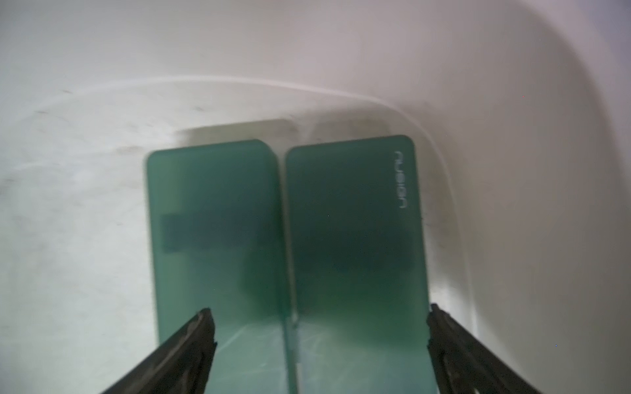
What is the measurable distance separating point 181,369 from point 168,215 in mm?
71

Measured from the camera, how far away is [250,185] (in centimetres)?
11.9

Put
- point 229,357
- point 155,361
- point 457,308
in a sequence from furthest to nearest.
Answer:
point 457,308 → point 229,357 → point 155,361

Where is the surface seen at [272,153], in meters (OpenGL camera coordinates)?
(-0.024, 0.022, -0.123)

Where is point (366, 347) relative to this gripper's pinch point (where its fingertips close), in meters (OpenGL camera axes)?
(0.026, -0.025, -0.023)

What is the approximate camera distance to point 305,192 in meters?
0.121

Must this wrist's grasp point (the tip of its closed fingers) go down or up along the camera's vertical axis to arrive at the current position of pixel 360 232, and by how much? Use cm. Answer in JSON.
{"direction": "up", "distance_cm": 3.2}

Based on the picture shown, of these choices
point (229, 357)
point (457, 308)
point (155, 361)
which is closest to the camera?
point (155, 361)

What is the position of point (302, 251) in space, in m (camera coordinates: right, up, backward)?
(-0.007, -0.028, -0.120)

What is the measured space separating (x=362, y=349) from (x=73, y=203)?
19.9cm

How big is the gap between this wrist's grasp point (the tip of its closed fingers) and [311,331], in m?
0.029

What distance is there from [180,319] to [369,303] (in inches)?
3.96

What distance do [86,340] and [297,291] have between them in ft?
0.483

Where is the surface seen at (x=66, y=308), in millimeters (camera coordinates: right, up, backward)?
(-163, -69, -144)

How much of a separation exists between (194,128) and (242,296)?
9.9 cm

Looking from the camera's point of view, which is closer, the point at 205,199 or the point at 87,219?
the point at 205,199

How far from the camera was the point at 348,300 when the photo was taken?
11.9cm

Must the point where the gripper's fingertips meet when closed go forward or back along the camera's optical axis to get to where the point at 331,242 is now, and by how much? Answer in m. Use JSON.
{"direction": "forward", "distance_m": 0.024}

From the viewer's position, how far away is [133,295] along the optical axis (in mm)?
143

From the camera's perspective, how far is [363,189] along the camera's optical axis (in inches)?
4.73

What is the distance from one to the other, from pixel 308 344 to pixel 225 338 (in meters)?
0.044

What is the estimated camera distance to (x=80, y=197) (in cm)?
14.4

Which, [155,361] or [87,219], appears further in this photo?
[87,219]

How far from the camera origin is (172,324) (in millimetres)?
117

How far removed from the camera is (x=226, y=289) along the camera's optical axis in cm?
11.7

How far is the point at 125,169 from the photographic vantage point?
142 mm

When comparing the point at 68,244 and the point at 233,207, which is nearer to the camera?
the point at 233,207
